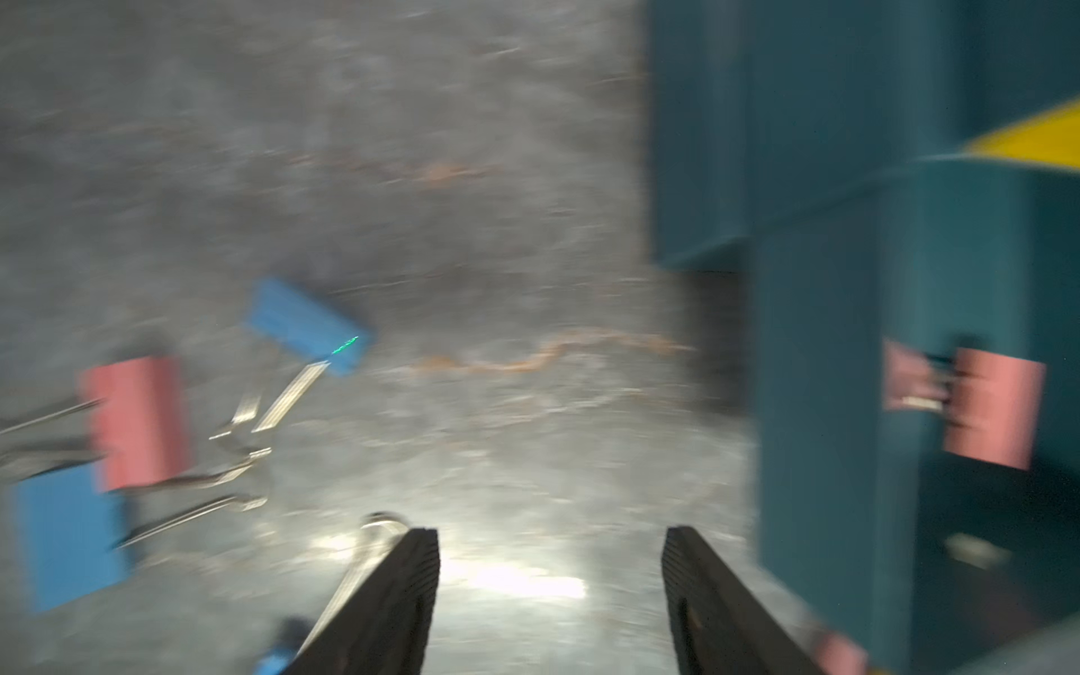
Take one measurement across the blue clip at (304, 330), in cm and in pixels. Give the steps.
Physical size: about 2.6 cm
Endpoints: (293, 350), (320, 303)
Apparent size = sqrt((320 - 293)^2 + (350 - 303)^2) = 54 px
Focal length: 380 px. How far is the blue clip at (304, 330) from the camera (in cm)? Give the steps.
Distance from the camera = focal length * physical size / apparent size = 380 * 2.6 / 54 = 18.3 cm
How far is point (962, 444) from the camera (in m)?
0.196
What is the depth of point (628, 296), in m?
0.241
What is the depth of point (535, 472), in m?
0.222
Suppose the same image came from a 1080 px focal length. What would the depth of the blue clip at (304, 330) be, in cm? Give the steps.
Distance from the camera = focal length * physical size / apparent size = 1080 * 2.6 / 54 = 52.0 cm
